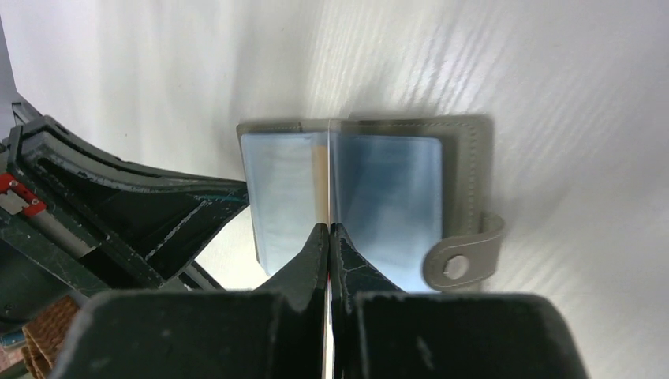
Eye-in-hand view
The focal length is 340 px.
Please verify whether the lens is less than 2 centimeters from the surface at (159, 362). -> No.
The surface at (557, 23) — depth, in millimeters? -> 119 millimeters.
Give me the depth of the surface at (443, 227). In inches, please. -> 6.4 inches.
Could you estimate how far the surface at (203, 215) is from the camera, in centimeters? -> 20.9 centimeters.
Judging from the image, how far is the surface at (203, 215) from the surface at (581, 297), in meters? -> 0.196 meters.
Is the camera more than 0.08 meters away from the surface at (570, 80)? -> Yes.
